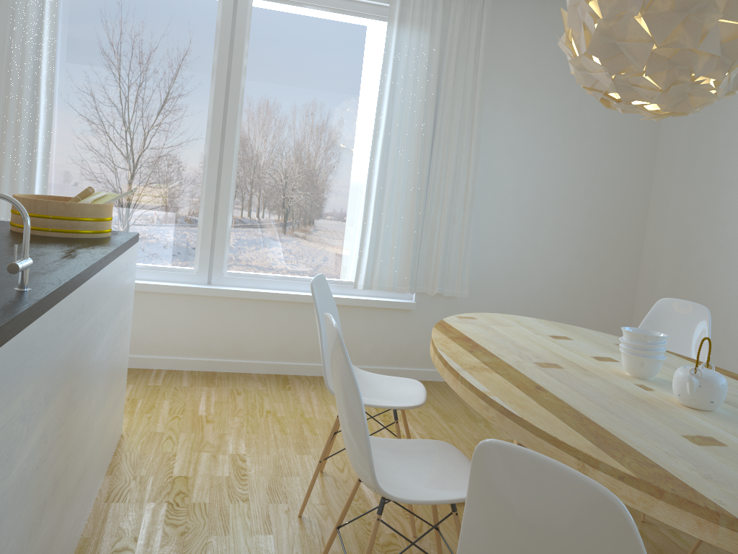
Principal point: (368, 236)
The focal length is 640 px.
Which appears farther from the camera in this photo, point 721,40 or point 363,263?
point 363,263

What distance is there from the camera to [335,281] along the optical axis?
429 centimetres

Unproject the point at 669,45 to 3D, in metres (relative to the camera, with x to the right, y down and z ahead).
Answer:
(0.84, -0.53, 1.78)

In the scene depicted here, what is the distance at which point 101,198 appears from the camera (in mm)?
2771

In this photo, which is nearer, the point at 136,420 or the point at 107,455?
the point at 107,455

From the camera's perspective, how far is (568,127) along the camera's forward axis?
4473 mm

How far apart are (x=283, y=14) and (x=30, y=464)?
129 inches

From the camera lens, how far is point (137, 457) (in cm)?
277

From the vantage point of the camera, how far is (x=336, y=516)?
2.46 m

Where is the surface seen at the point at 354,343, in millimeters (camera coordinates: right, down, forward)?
(-94, 718, 4283)

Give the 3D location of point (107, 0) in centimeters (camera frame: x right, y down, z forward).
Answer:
(-158, -142, 384)

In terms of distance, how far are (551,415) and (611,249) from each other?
324 cm

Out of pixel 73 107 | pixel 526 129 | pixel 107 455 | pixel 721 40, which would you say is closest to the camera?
pixel 721 40

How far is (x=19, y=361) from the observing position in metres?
1.27

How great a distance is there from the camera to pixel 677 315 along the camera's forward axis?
10.2ft

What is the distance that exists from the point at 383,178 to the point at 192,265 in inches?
53.2

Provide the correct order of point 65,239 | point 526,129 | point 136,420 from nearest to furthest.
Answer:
point 65,239 → point 136,420 → point 526,129

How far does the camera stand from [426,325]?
438cm

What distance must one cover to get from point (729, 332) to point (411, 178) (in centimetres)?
215

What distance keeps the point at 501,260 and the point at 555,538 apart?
3.59 m

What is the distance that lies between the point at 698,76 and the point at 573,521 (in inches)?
54.7

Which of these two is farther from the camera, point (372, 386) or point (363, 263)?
point (363, 263)

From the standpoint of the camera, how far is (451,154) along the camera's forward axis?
4219mm
